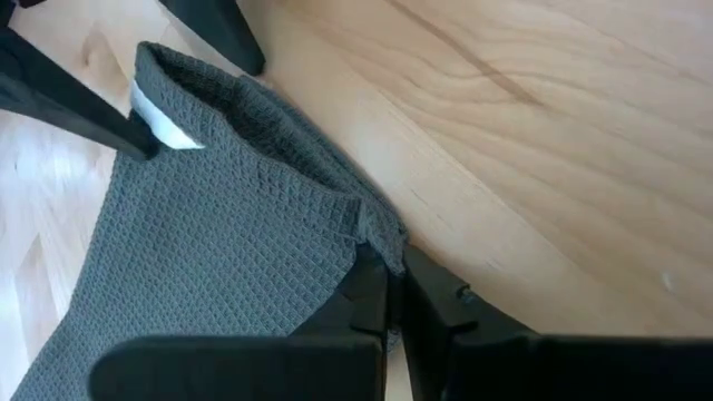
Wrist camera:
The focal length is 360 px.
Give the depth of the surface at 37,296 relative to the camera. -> About 24.0cm.
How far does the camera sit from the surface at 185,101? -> About 13.9cm.
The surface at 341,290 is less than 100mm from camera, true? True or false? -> True.
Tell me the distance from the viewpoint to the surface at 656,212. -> About 7.7cm.
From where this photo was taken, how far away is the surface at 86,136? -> About 13.3cm.
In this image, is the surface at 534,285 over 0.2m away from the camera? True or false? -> False.
